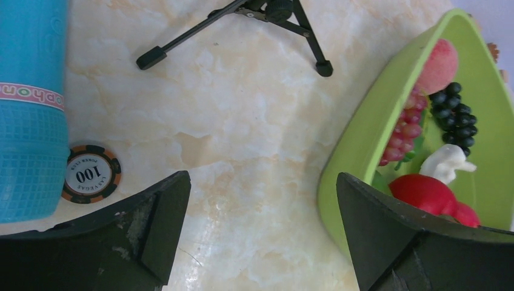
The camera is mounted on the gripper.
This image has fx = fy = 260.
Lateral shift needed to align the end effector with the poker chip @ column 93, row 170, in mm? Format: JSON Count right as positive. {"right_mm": -114}
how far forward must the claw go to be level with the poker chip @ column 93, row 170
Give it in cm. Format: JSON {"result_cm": 2.0}
